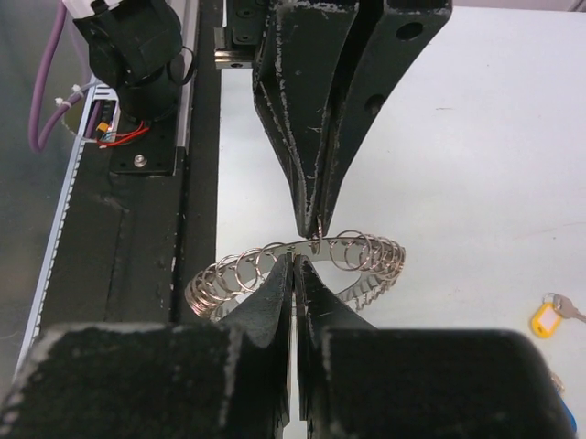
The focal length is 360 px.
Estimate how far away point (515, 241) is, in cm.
41.6
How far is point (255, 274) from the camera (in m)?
0.20
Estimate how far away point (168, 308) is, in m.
0.35
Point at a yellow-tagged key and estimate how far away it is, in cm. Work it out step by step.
Position in the image: (546, 320)
Endpoints: (536, 313), (556, 327)
Size in pixels = sqrt((556 - 536)**2 + (327 - 313)**2) = 24 px
Physical size ~ 2.4 cm
Depth = focal length * physical size / size in pixels = 360 * 2.4 / 24 = 36.0 cm
